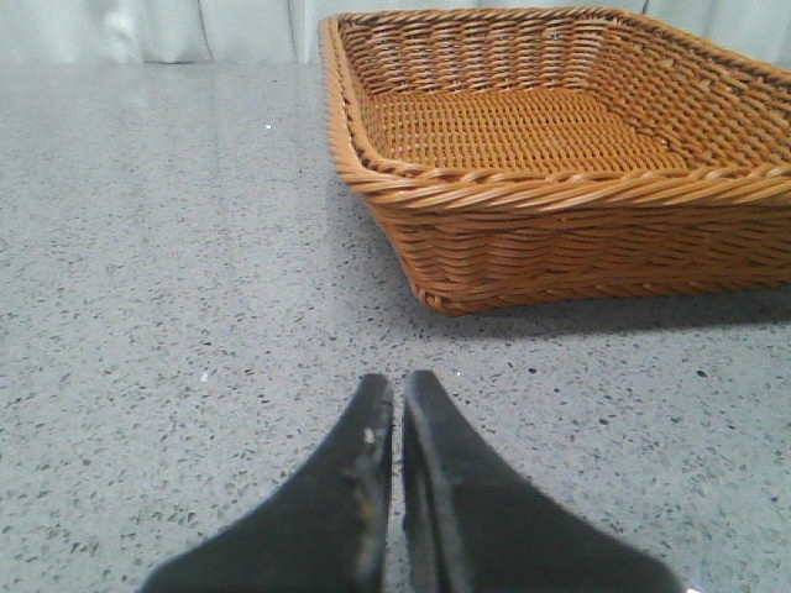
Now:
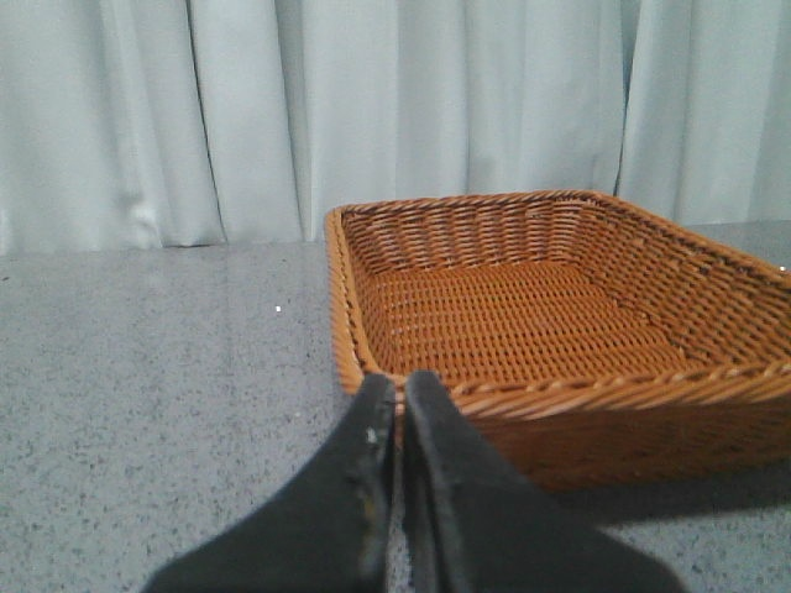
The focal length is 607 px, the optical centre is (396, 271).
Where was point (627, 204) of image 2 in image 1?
[658, 22]
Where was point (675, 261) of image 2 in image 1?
[706, 81]
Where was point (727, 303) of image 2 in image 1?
[759, 124]
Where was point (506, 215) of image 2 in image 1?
[521, 34]
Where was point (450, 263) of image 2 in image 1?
[456, 87]
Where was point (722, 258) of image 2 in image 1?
[760, 76]
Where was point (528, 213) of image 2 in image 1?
[546, 32]
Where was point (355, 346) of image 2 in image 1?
[353, 140]
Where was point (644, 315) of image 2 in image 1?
[664, 141]
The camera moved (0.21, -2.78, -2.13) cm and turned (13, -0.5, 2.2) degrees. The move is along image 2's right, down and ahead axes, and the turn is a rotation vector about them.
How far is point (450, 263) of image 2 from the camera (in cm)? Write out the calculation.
Match in image 1: (456, 87)
Lens distortion: small
Without the rotation = (456, 87) rotated by (-13, 0.5, -2.2) degrees = (455, 228)
Shift in y = 228 - 263 = -35 px
Pixels from centre = 228 - 271 = -43 px
Depth = (focal length × move down - pixels from centre × move ahead) / shift = (607 × (-2.78) - (-43) × (-2.13)) / (-35) = (-1687.46 - 91.59) / (-35) = -1779.05 / (-35) = 50.8 cm
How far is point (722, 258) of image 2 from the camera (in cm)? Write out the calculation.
Match in image 1: (760, 76)
Lens distortion: small
Without the rotation = (760, 76) rotated by (-13, 0.5, -2.2) degrees = (745, 206)
Shift in y = 206 - 258 = -52 px
Pixels from centre = 206 - 271 = -65 px
Depth = (focal length × move down - pixels from centre × move ahead) / shift = (607 × (-2.78) - (-65) × (-2.13)) / (-52) = (-1687.46 - 138.45) / (-52) = -1825.91 / (-52) = 35.1 cm
